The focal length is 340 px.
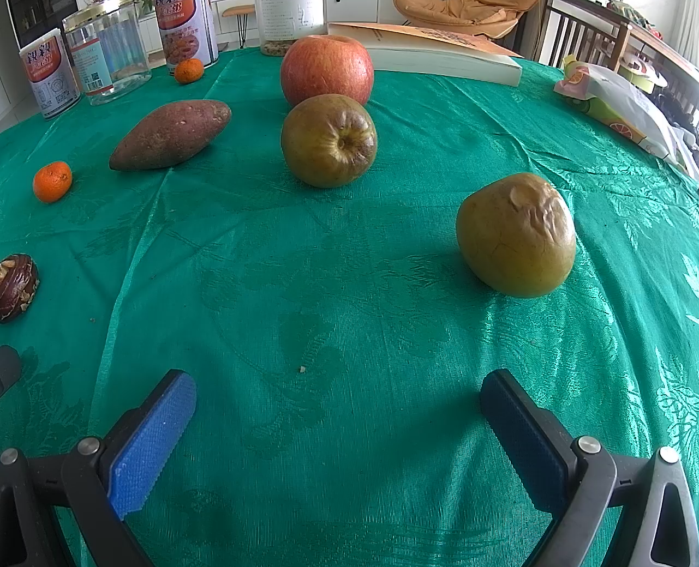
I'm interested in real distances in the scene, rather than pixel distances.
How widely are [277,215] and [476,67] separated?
0.890 ft

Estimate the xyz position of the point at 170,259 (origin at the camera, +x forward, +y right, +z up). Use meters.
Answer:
(0.141, -0.084, 0.011)

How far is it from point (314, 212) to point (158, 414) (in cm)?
11.4

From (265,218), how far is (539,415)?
0.140m

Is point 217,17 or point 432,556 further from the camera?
point 217,17

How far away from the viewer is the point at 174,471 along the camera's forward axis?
90mm

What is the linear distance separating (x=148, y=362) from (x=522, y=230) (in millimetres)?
147

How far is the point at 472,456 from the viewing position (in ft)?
0.321

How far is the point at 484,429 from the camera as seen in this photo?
0.103 metres

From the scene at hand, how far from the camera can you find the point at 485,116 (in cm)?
23.0

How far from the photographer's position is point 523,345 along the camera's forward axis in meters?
0.121

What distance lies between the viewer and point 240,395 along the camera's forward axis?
0.108m

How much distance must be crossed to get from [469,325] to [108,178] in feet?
0.776

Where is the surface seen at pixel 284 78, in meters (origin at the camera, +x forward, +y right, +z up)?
(0.192, -0.043, 0.137)

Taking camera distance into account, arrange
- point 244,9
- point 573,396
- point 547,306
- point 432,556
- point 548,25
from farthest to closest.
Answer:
point 244,9 → point 548,25 → point 547,306 → point 573,396 → point 432,556

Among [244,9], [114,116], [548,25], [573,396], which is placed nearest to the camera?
[573,396]

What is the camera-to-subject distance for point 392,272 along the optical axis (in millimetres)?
140

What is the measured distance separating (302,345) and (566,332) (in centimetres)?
11.3

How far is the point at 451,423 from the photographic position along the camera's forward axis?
105 mm

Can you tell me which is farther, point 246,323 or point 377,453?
point 246,323

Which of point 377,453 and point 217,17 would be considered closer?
point 377,453

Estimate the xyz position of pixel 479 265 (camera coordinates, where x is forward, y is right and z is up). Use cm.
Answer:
(12.1, 5.0, 0.7)

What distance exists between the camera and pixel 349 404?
10.8cm
